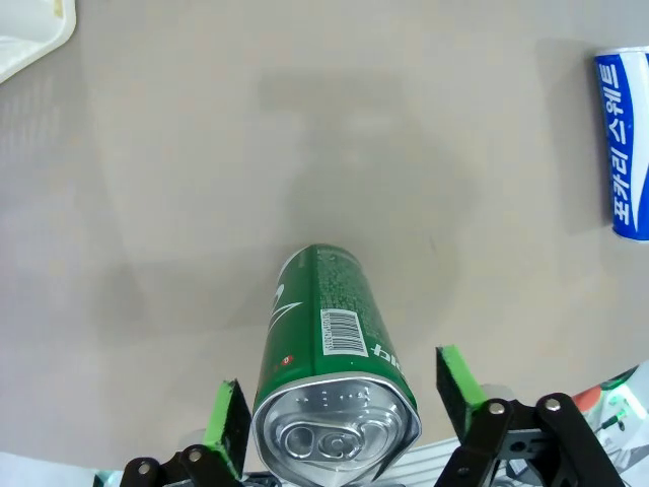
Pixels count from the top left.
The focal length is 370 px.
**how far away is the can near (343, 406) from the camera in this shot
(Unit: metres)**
about 0.098 metres

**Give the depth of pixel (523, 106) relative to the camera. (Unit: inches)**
about 7.7 inches

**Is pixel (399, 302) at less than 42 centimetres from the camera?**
yes

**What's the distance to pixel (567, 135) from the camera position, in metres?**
about 0.205 metres

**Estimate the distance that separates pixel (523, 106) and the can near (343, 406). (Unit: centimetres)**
about 20.7 centimetres

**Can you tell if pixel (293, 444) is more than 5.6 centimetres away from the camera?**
yes

